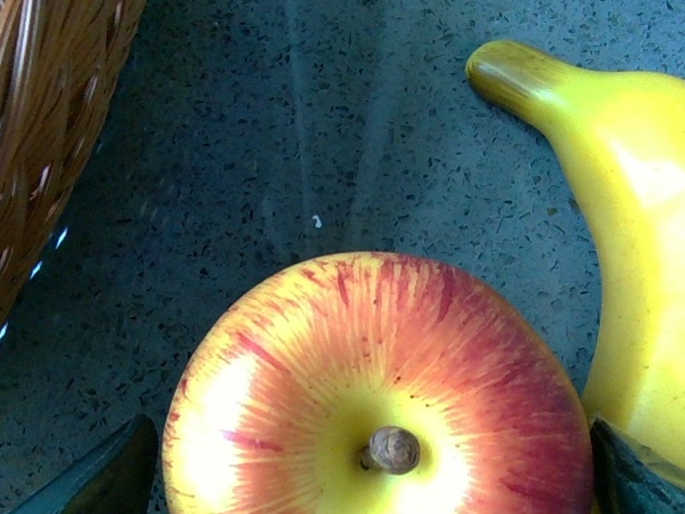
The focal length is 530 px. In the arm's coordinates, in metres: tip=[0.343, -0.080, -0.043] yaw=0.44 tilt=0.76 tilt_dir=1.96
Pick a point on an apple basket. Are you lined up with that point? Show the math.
Apple basket: pixel (4, 79)
Going straight down, the gripper lands at: (364, 433)
Gap right in the image ≈ -0.058 m
Gap up in the image ≈ 0.048 m
Image right, in the arm's axes = (cos(yaw), sin(yaw)) = (cos(0.44), sin(0.44)) = (0.905, 0.426)
Image up, in the arm's axes = (-sin(yaw), cos(yaw)) = (-0.426, 0.905)
Move = gap right × image right + gap up × image up = -0.058 × (0.905, 0.426) + 0.048 × (-0.426, 0.905) = (-0.073, 0.019) m
Goal = tip + move = (0.343, -0.080) + (-0.073, 0.019) = (0.270, -0.061) m
Length of the move = √((-0.073)² + 0.019²) = 0.075 m
Lined up (within 0.02 m)? 0.075 ≥ 0.02, so no
